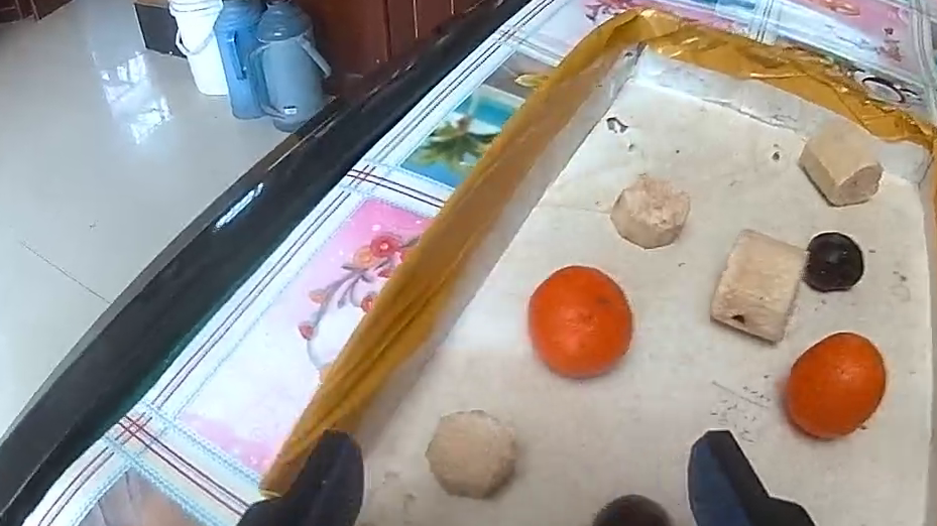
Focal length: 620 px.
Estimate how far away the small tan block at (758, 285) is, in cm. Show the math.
True size: about 3.4 cm
Edge pixels: (742, 331), (776, 239)
Apparent size = sqrt((776 - 742)^2 + (331 - 239)^2) = 98 px
Distance = focal length * true size / apparent size = 620 * 3.4 / 98 = 21.5 cm
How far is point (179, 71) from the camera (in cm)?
186.8
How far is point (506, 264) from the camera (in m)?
0.234
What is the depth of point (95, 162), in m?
1.516
